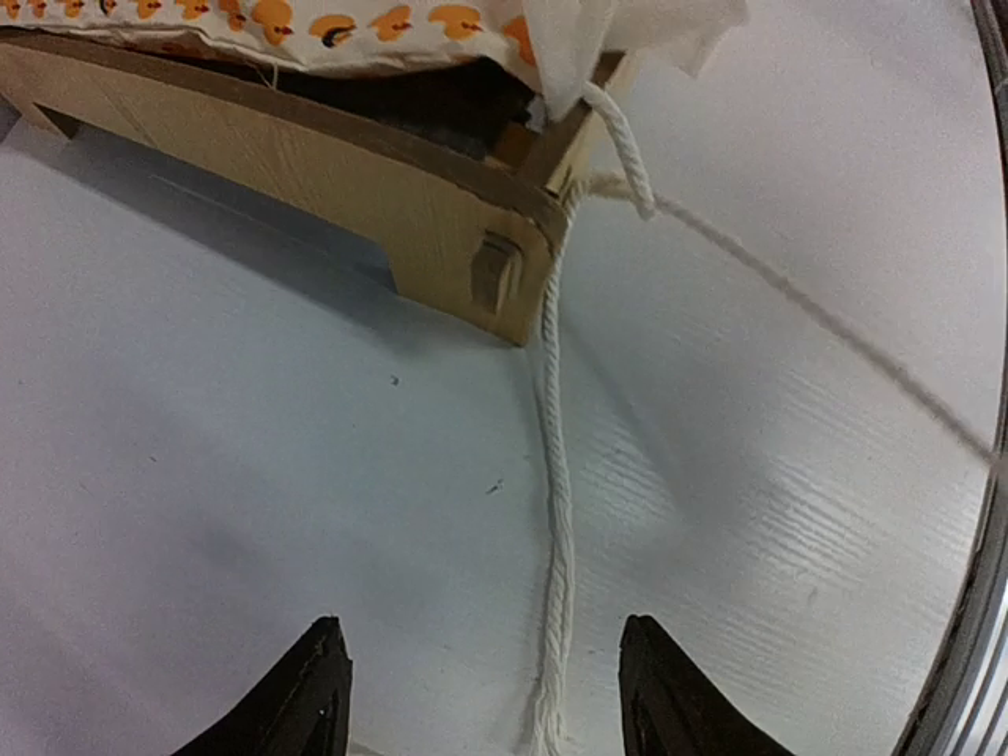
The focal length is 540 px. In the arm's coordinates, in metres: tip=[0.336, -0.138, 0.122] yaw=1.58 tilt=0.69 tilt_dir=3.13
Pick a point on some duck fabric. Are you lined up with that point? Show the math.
Duck fabric: at (320, 24)
Spot straight below the gripper: (485, 570)
Gap right in the image ≈ -0.053 m
Gap up in the image ≈ 0.168 m
Image right, in the arm's axes = (cos(yaw), sin(yaw)) = (cos(1.58), sin(1.58)) = (-0.009, 1.000)
Image up, in the arm's axes = (-sin(yaw), cos(yaw)) = (-1.000, -0.009)
Move = gap right * image right + gap up * image up = -0.053 * (-0.009, 1.000) + 0.168 * (-1.000, -0.009) = (-0.168, -0.055) m
Target = tip + move = (0.336, -0.138) + (-0.168, -0.055) = (0.168, -0.193) m
Distance to move = sqrt((-0.168)^2 + (-0.055)^2) = 0.177 m
Lined up (within 0.02 m)? 0.177 >= 0.02, so no
